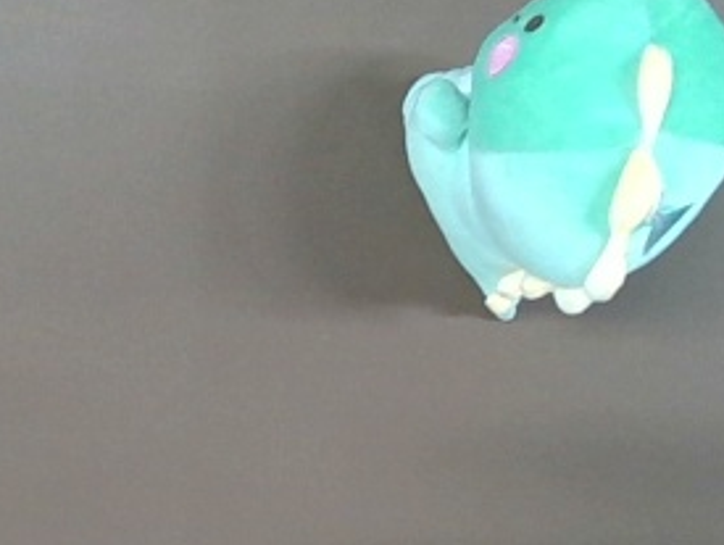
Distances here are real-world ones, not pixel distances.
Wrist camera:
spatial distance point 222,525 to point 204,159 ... 210 millimetres
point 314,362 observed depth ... 578 millimetres
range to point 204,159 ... 561 millimetres
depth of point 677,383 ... 601 millimetres
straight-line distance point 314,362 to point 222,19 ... 193 millimetres
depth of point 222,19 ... 555 millimetres
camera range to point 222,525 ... 581 millimetres
